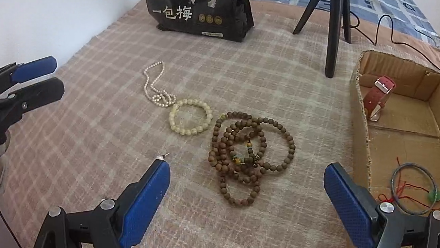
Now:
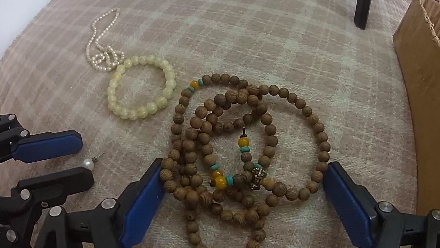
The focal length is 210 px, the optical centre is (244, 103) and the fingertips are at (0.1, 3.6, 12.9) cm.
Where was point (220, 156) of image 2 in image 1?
[237, 152]
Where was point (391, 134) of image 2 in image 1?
[335, 143]
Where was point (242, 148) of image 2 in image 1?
[248, 147]
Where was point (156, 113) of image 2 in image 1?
[201, 132]
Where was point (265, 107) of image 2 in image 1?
[260, 128]
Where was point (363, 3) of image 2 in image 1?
[330, 61]
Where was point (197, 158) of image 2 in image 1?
[226, 152]
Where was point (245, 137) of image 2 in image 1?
[249, 142]
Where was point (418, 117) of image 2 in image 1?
[356, 133]
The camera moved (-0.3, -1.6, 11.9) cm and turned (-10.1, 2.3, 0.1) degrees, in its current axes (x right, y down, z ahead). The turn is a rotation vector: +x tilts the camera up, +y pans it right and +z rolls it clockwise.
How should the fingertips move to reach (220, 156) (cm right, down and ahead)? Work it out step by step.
Match in image 1: (237, 152)
Lens distortion: small
Corrected for the turn = (237, 152) rotated by (10.1, -2.3, -0.1) degrees = (229, 114)
Disparity in y = 114 − 156 = -42 px
Pixels from centre = 114 − 103 = 11 px
Depth = (focal length × move down − pixels from centre × move ahead) ÷ disparity = (210 × (-1.6) − 11 × 11.9) ÷ (-42) = (-336 − 130.9) ÷ (-42) = -466.9 ÷ (-42) = 11.1 cm
Right of the camera = (x − centre x) × depth ÷ focal length = (220 − 244) × 11.1 ÷ 210 = -1.3 cm
Down from the camera = (y − centre y) × depth ÷ focal length = (156 − 103) × 11.1 ÷ 210 = 2.8 cm
Offset = (right, down, depth) − fingertips = (-1.3, 2.8, 11.1) − (0.1, 3.6, 12.9) = (-1.4, -0.8, -1.8) cm
If I closed now, would that point be between the fingertips? maybe
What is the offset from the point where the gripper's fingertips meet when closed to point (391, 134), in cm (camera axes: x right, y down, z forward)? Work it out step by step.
Match in image 1: (335, 143)
Lens distortion: too large to triangulate
Depth by eye ≈ 11.7 cm
Right of the camera ≈ 10.1 cm
Down from the camera ≈ 2.2 cm
Offset = (right, down, depth) − fingertips = (10.1, 2.2, 11.7) − (0.1, 3.6, 12.9) = (10.0, -1.4, -1.2) cm
If I closed now, would that point be between the fingertips? no
